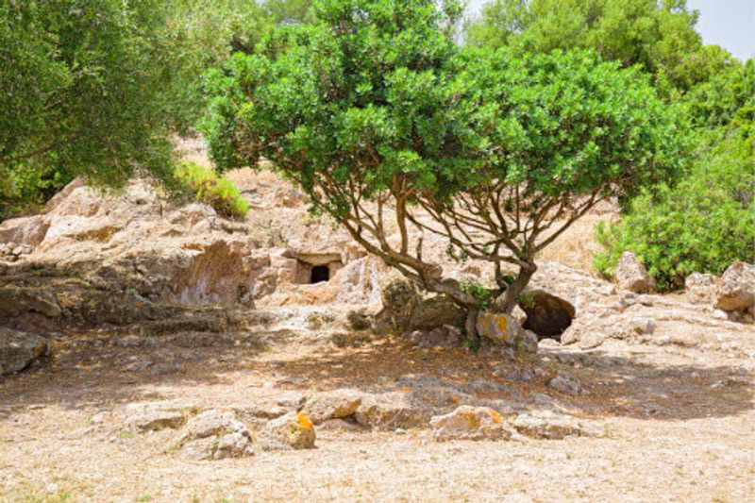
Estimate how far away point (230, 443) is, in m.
5.99
